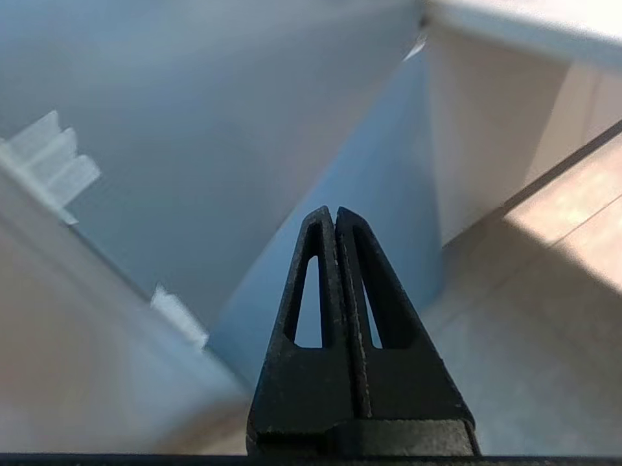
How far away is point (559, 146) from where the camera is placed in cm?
136.7

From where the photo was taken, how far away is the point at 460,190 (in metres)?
1.160

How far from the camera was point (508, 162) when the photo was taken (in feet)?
3.996

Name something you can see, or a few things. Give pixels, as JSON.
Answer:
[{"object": "door", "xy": [193, 129]}]

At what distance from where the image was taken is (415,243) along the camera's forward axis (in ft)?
3.761

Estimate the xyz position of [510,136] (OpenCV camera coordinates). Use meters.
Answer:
(0.546, -0.265, 1.157)

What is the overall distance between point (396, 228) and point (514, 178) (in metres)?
0.506

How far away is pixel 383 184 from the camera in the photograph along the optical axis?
927 millimetres

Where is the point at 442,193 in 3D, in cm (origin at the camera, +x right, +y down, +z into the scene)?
(34.7, -10.4, 111.5)

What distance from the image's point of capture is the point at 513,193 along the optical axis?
1.356 meters

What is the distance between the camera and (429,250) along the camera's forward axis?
1.202 meters

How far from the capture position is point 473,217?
4.270ft

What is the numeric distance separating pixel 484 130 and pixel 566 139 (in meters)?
0.508
